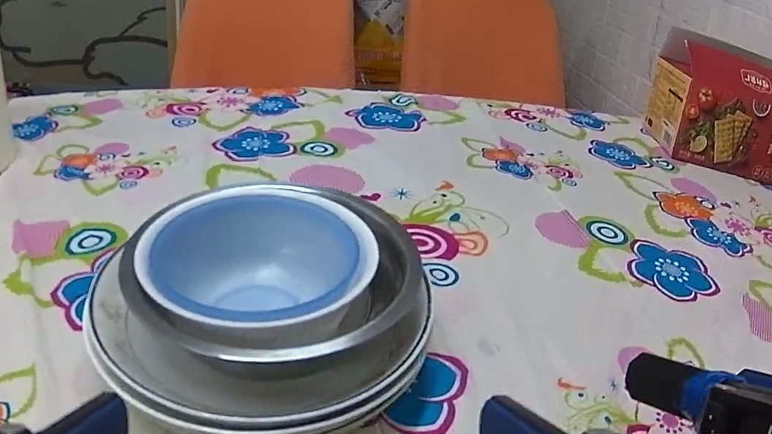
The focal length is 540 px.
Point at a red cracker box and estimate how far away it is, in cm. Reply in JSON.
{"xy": [727, 109], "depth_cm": 51.2}
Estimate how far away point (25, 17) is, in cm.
142.9
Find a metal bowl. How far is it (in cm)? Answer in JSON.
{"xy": [399, 273], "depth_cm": 25.4}
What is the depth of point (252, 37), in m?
1.01
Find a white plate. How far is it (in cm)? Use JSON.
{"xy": [165, 373], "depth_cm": 23.3}
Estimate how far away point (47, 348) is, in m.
0.28
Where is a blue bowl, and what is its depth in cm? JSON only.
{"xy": [238, 257], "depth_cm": 29.8}
